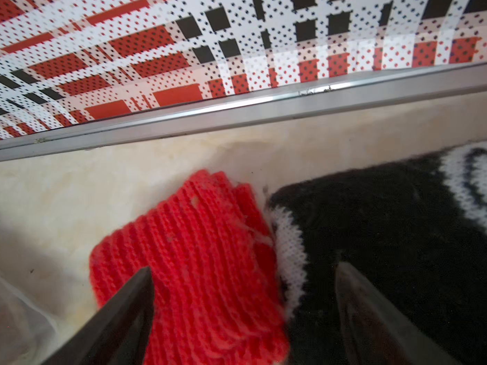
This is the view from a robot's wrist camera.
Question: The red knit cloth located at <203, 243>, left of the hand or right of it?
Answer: left

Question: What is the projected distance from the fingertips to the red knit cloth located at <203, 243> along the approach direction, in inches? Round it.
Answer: 2 in

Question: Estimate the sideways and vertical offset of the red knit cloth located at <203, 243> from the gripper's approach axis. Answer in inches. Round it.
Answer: left: 1 in, down: 1 in

